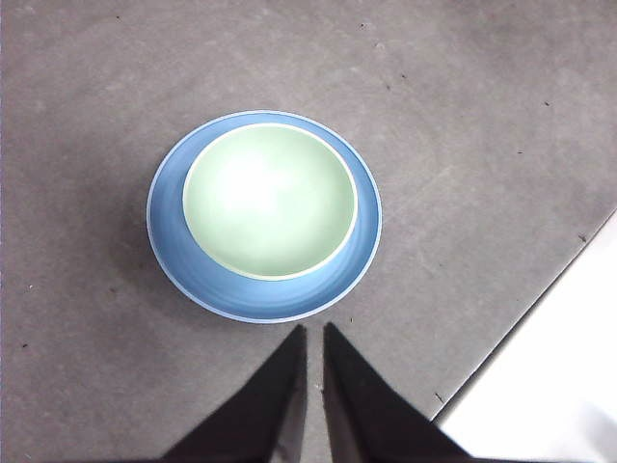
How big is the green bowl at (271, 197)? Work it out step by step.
Real span ≈ 14.0 cm
Opposite edges: (183, 202), (357, 202)
Apparent span = 357 − 183 = 174 px
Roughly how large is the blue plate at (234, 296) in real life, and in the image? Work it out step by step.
Real span ≈ 20.1 cm
Opposite edges: (147, 217), (381, 217)
Apparent span = 381 − 147 = 234 px
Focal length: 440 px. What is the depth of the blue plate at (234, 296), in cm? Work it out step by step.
Depth = focal length × real span / apparent span = 440 × 20.1 / 234 = 37.8 cm
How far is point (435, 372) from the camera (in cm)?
36.6
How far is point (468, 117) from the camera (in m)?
0.47
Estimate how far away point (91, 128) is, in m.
0.41
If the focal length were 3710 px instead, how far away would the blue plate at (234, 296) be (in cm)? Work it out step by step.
Depth = focal length × real span / apparent span = 3710 × 20.1 / 234 = 318.7 cm
